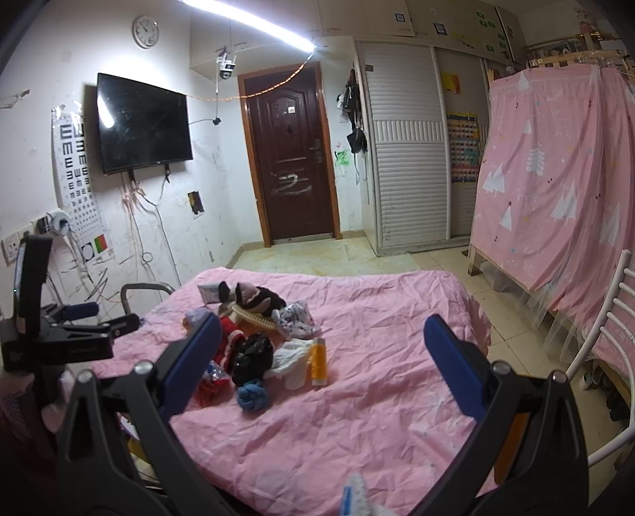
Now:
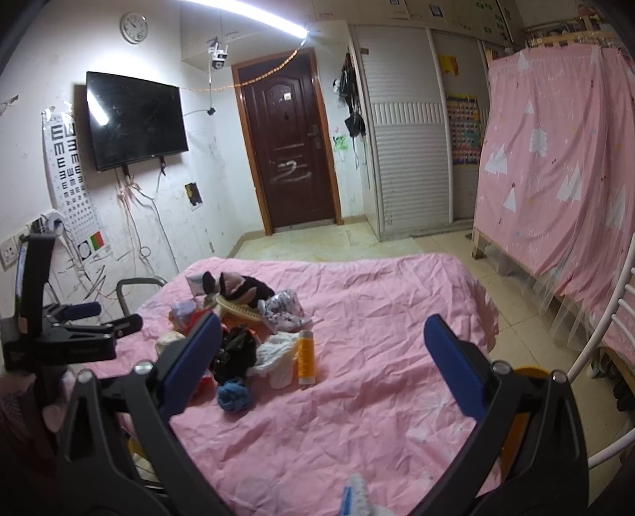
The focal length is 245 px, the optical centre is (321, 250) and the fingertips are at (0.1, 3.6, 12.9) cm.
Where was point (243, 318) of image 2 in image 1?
[257, 325]
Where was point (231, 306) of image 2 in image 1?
[248, 314]
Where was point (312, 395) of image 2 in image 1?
[325, 395]
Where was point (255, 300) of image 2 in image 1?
[270, 310]
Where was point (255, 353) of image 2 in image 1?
[272, 357]
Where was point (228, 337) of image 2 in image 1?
[246, 343]
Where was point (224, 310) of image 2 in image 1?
[240, 317]
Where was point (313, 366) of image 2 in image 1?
[325, 369]
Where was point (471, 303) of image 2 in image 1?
[465, 316]
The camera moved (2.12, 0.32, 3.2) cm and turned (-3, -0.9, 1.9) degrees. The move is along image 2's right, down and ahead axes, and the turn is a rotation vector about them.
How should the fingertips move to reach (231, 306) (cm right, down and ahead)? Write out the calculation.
In image 1: (248, 314)
Lens distortion: small
Without the rotation = (248, 314) rotated by (3, 0.9, -1.9) degrees = (255, 302)
Parallax in x = 255 − 231 = 24 px
Pixels from centre = 255 − 321 = -66 px
Depth = (focal length × move right − pixels from centre × move ahead) / parallax = (245 × 2.12 − (-66) × 3.2) / 24 = (519.4 − (-211.2)) / 24 = 730.6 / 24 = 30.4 cm
Right of the camera ≈ -12.0 cm
Down from the camera ≈ 7.5 cm
From the fingertips = (right, down, depth) − fingertips = (-12.0, 7.5, 30.4) − (0.1, 3.6, 12.9) = (-12.1, 3.9, 17.5) cm
Would the fingertips close on that exact spot? no
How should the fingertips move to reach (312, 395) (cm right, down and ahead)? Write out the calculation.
In image 1: (325, 395)
Lens distortion: too large to triangulate
Depth ≈ 20.1 cm
Right of the camera ≈ -0.9 cm
Down from the camera ≈ 13.7 cm
From the fingertips = (right, down, depth) − fingertips = (-0.9, 13.7, 20.1) − (0.1, 3.6, 12.9) = (-1.0, 10.1, 7.2) cm
Would the fingertips close on that exact spot? no
